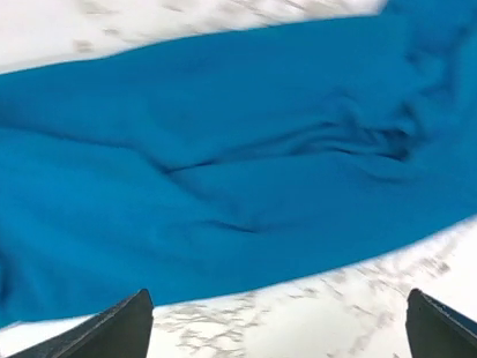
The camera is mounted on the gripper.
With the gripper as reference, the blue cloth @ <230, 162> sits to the left.
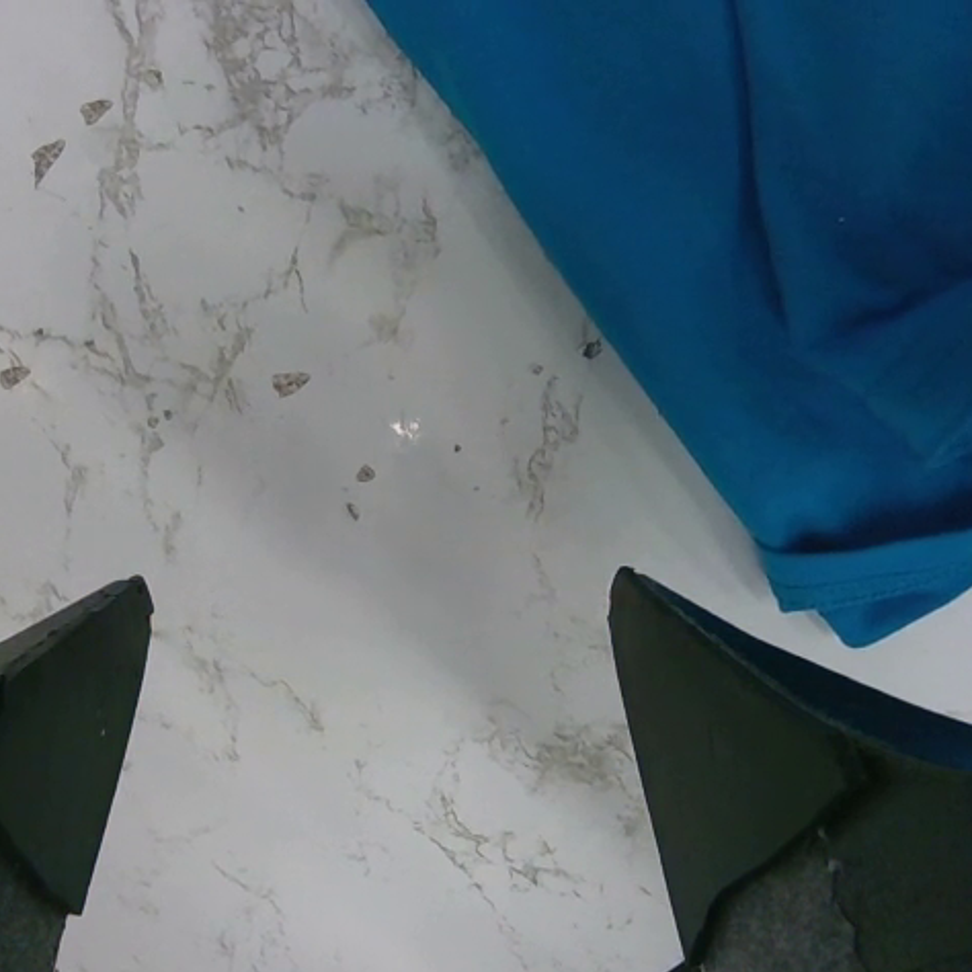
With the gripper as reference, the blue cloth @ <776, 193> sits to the right.
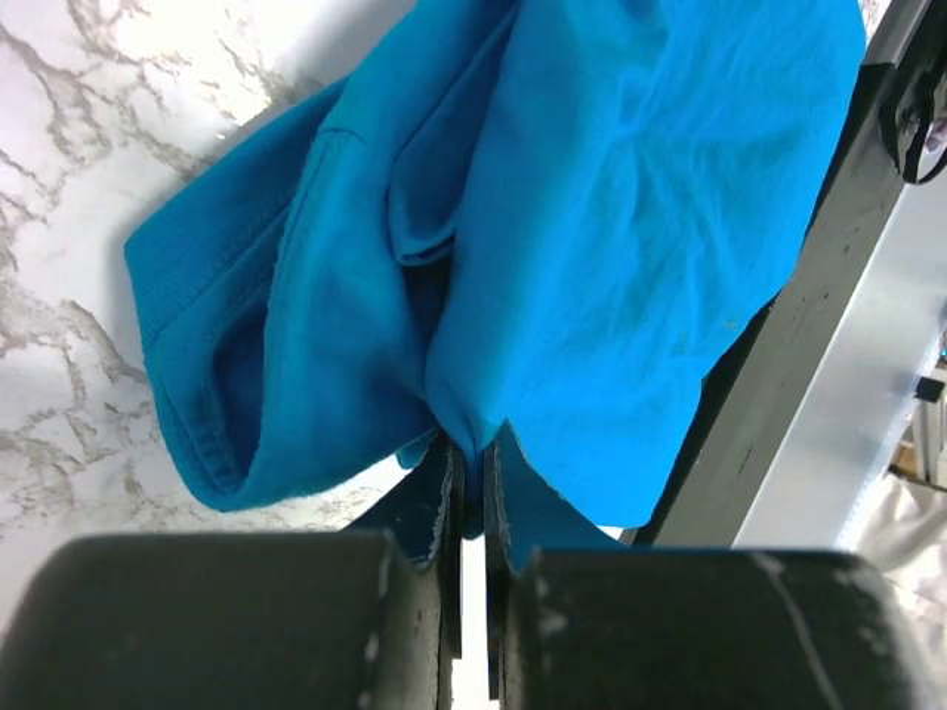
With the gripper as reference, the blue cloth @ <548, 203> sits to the right.
